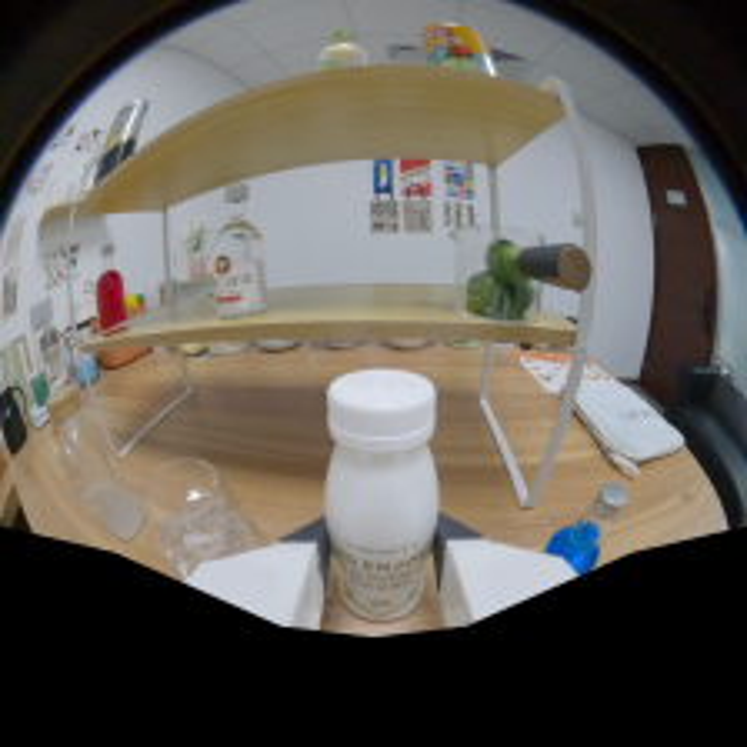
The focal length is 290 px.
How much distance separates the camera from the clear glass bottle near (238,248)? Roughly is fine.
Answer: 16 centimeters.
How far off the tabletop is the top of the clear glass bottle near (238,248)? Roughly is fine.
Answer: 23 centimeters.
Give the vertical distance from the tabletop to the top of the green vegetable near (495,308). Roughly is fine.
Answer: 18 centimeters.
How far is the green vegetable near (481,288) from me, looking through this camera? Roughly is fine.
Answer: 15 centimeters.
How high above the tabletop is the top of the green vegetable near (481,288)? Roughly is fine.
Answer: 19 centimeters.
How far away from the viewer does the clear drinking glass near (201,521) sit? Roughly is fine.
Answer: 13 centimeters.
